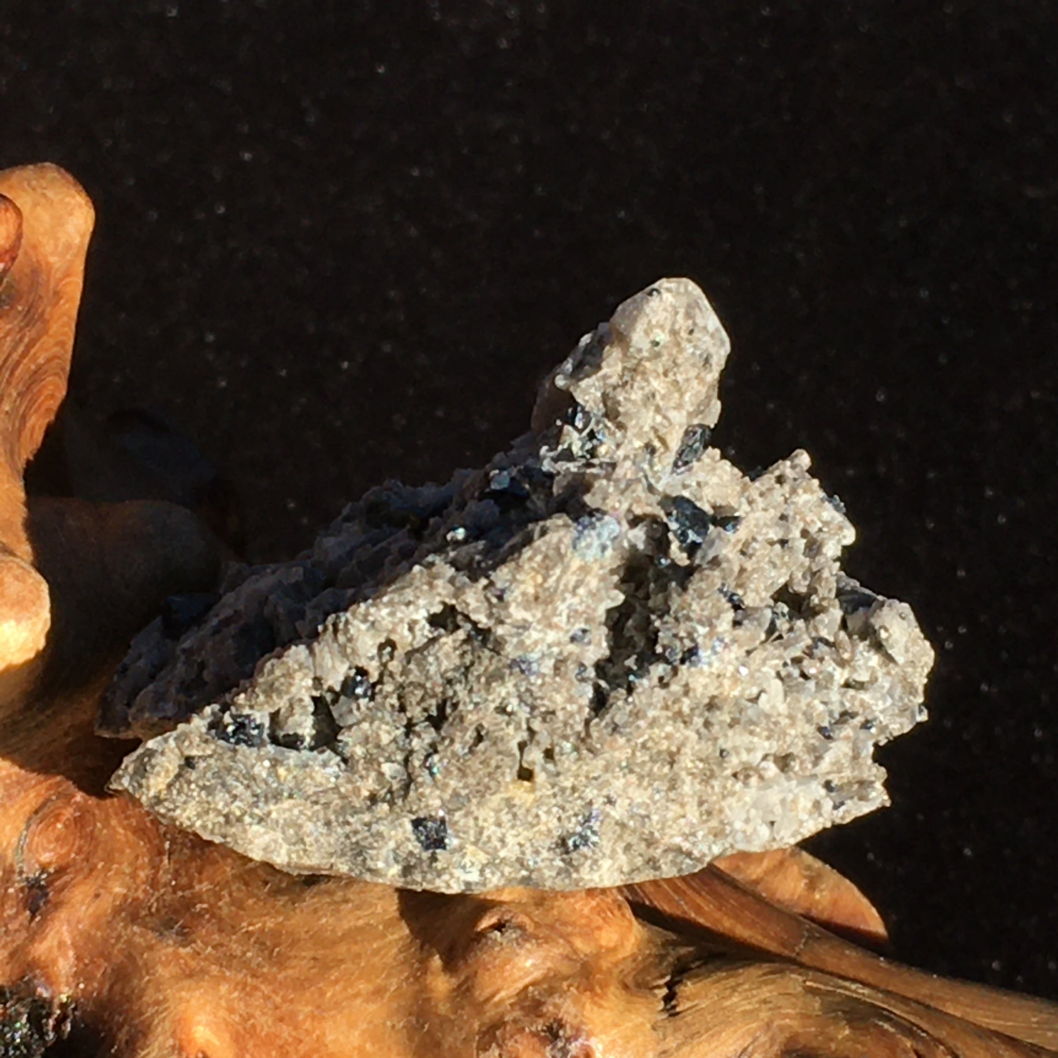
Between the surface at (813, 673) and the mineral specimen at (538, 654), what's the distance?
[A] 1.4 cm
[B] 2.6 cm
A
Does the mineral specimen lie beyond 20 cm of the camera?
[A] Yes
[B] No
B
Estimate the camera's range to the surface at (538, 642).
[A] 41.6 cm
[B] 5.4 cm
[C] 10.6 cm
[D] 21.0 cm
C
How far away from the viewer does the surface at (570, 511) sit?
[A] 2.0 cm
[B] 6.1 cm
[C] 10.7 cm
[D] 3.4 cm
C
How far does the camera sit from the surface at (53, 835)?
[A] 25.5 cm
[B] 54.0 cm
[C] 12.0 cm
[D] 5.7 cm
C
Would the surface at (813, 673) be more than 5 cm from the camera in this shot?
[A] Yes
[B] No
A
